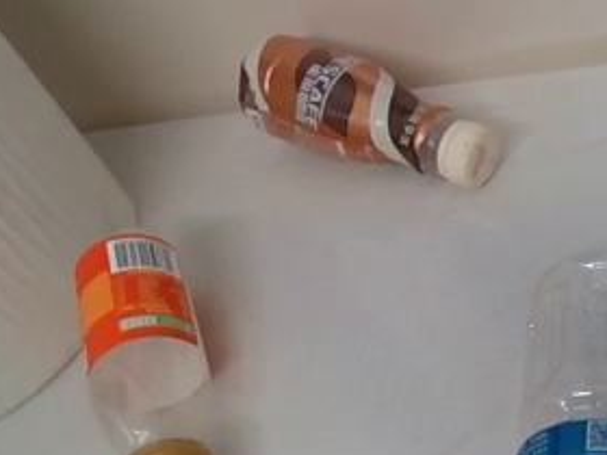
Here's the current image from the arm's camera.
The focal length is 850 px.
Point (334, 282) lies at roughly 45.1 cm from the camera.
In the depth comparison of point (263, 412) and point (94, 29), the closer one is point (263, 412).
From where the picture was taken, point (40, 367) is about 50.5 cm away.
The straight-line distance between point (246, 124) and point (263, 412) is 24.6 cm.
